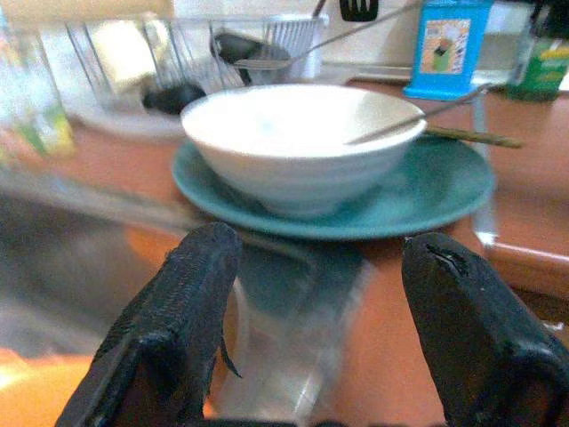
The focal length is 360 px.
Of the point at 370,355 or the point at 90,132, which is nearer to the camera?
the point at 370,355

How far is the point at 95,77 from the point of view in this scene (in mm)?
490

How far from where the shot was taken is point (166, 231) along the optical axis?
9.84 inches

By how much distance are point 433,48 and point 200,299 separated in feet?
2.00

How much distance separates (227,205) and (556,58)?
54.5cm

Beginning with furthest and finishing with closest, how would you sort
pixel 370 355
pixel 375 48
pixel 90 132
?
pixel 375 48 > pixel 90 132 > pixel 370 355

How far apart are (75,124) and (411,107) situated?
431mm

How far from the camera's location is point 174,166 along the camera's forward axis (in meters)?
0.25

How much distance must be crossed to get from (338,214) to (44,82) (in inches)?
12.76

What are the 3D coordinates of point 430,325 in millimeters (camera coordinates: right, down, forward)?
(33, 25, 83)

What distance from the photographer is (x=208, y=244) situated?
86 millimetres

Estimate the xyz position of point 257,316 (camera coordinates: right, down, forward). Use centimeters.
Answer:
(-1.5, 5.0, 18.0)

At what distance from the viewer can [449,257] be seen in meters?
0.08

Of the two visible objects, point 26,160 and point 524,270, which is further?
point 26,160

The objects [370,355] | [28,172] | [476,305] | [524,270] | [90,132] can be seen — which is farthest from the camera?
[90,132]

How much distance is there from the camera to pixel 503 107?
52.1cm

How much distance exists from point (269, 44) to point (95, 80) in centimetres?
24.9

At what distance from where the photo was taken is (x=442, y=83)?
0.58 meters

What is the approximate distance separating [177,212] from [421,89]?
495mm

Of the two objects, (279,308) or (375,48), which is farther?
(375,48)

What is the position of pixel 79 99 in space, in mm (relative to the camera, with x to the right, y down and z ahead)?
(-285, -160, 484)

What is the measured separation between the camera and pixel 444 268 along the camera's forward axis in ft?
0.25

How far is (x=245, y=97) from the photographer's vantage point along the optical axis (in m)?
0.30
